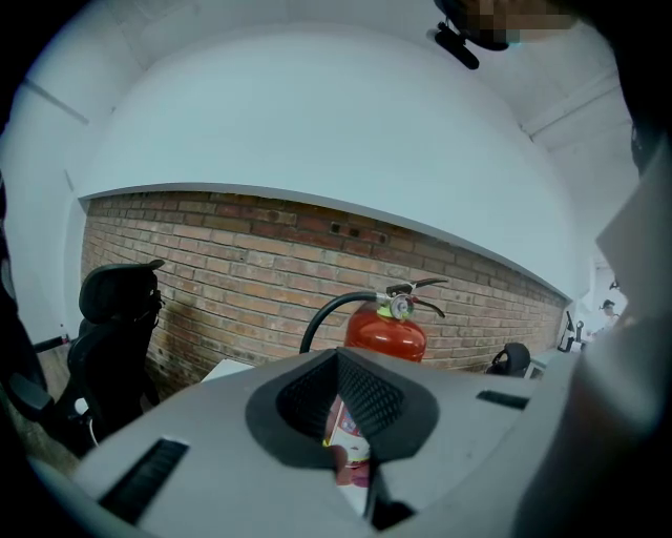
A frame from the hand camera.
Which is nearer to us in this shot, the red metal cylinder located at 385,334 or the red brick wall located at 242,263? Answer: red metal cylinder
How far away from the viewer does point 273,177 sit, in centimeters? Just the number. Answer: 43.5
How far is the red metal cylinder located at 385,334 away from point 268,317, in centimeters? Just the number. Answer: 51.5
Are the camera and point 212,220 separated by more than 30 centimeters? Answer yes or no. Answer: Yes
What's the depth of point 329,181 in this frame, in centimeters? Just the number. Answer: 45.0
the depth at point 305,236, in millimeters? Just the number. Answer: 594
